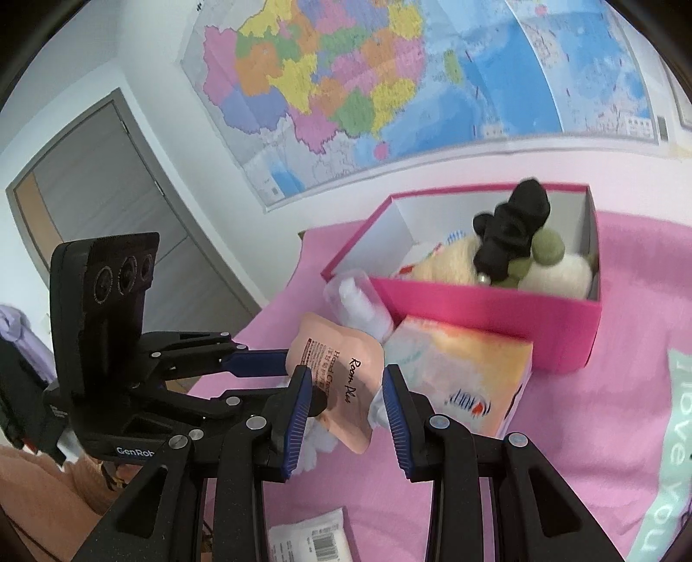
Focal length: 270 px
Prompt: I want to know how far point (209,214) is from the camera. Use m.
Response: Approximately 1.172 meters.

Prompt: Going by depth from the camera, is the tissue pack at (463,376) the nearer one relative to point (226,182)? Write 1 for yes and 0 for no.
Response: 1

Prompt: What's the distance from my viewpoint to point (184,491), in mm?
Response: Approximately 46 millimeters.

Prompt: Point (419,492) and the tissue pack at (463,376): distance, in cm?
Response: Approximately 9.9 centimeters.

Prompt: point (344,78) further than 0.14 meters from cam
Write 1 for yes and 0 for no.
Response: 1

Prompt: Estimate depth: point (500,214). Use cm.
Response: Approximately 18.7 centimeters.

